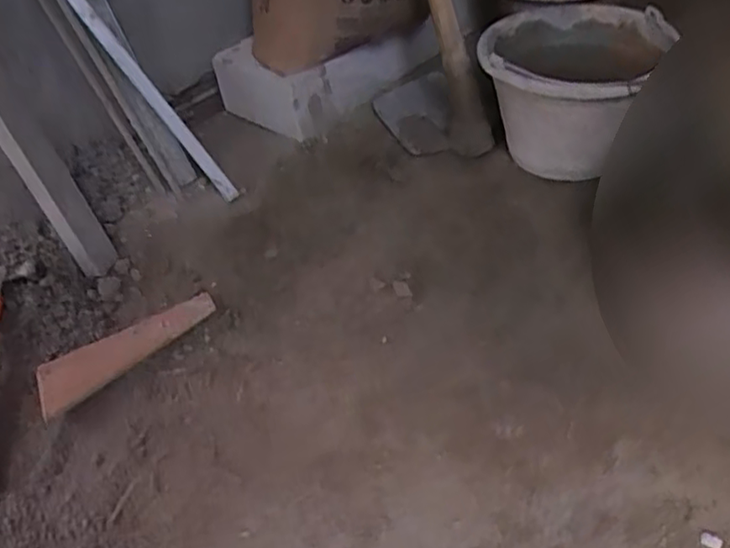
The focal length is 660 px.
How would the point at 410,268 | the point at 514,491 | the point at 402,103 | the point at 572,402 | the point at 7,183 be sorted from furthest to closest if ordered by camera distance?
the point at 402,103 → the point at 7,183 → the point at 410,268 → the point at 572,402 → the point at 514,491

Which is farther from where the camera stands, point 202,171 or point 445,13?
point 202,171

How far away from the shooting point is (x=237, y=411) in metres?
0.690

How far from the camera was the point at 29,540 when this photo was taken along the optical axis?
1.996ft

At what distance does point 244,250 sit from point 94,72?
1.070 ft

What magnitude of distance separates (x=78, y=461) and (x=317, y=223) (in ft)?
1.337

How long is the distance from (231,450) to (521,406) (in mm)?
292

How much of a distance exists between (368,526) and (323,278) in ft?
1.020

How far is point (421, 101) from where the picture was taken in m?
1.125

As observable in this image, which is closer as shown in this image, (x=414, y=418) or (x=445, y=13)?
(x=414, y=418)

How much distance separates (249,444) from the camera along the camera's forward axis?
0.656 metres

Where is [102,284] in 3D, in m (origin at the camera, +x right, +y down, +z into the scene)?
(-0.324, 0.013, 0.826)

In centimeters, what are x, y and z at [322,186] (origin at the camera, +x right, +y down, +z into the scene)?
(-5.9, -12.1, 91.2)

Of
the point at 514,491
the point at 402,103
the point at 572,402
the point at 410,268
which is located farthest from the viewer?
the point at 402,103

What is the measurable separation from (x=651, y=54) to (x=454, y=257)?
1.214ft

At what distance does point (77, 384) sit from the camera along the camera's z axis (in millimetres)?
709

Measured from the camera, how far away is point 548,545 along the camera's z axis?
552 millimetres

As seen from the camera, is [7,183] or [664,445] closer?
[664,445]

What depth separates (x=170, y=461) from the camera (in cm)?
63.9

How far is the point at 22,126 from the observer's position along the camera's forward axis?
2.600 ft

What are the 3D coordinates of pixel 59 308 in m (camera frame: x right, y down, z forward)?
(-0.368, 0.041, 0.805)

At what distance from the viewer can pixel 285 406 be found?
0.686 m

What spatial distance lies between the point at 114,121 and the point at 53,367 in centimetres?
40.9
